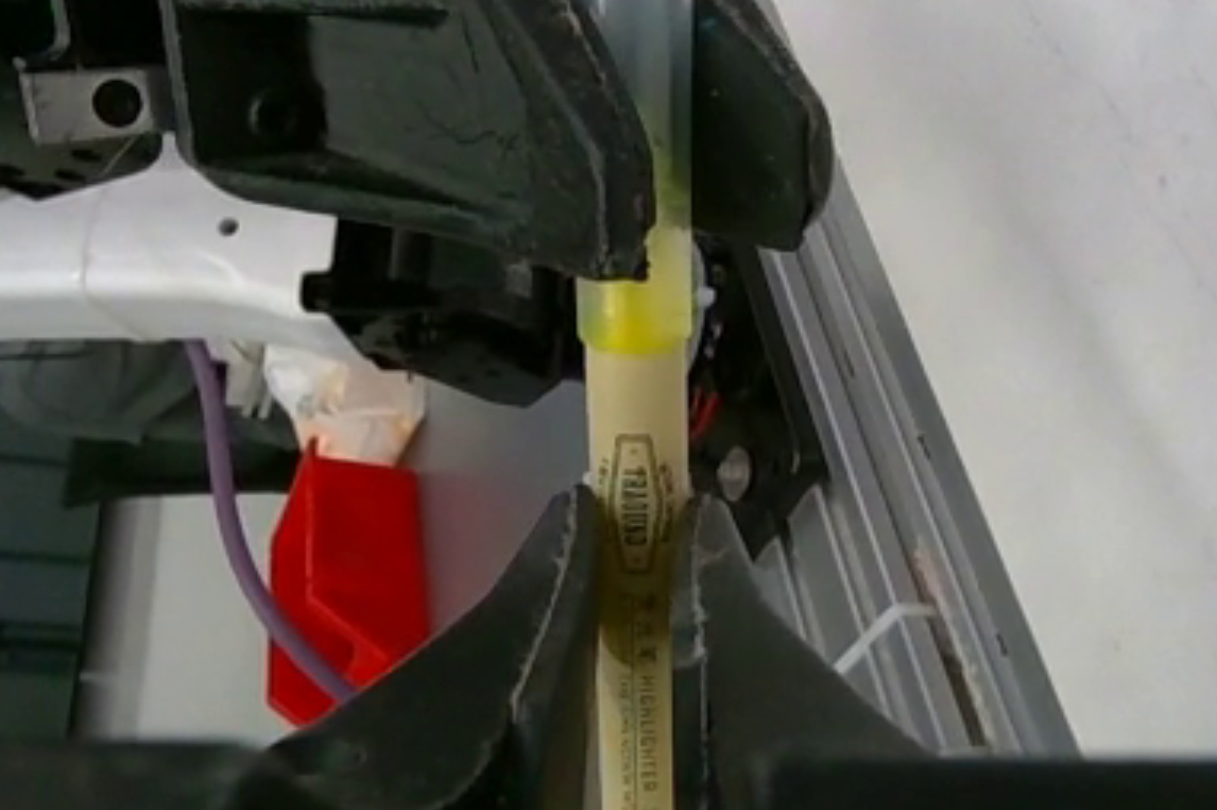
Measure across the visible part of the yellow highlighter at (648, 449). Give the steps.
Real size ≈ 1.1 cm
Opposite edges: (590, 449), (686, 449)
Size in the image = 686 - 590 = 96 px
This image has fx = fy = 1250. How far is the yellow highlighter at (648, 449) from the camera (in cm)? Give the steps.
Distance from the camera = focal length × real size / size in the image = 1250 × 1.1 / 96 = 14.3 cm
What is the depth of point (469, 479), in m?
0.789
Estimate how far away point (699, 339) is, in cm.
47.7
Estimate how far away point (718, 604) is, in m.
0.107
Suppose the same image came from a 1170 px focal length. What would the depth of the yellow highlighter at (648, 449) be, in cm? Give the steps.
Distance from the camera = focal length × real size / size in the image = 1170 × 1.1 / 96 = 13.4 cm
